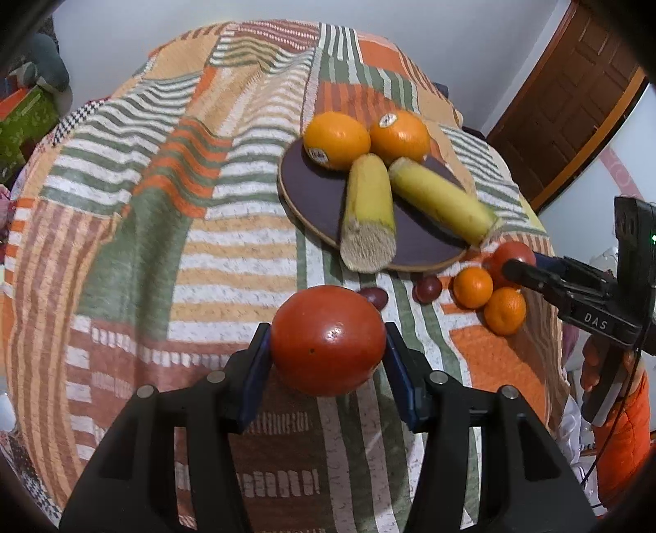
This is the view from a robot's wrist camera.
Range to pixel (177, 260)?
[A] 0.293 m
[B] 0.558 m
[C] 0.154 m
C
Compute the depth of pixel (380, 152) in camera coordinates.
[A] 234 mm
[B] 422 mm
A
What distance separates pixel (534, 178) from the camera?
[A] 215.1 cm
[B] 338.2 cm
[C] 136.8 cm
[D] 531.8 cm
C
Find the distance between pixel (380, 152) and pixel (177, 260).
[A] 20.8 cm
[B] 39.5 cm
A
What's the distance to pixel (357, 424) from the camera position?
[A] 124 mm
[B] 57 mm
A
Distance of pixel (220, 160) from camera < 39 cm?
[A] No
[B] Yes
B
